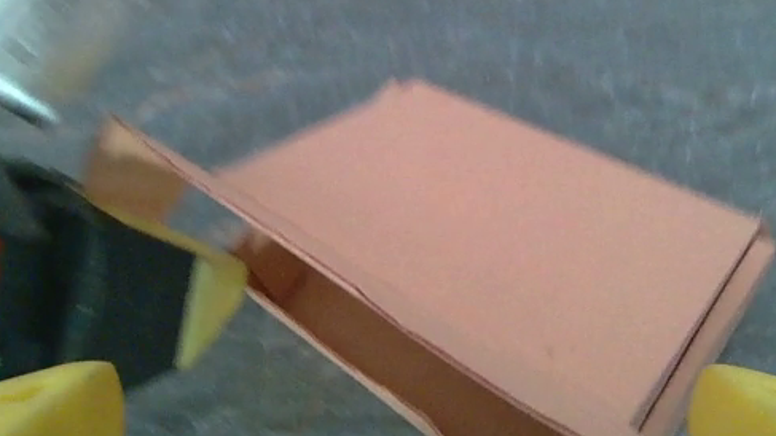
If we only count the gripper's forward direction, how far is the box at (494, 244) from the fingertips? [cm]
8.7 cm
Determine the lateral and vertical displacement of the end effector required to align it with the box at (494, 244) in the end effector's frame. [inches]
Right by 1.0 in / down by 1.2 in
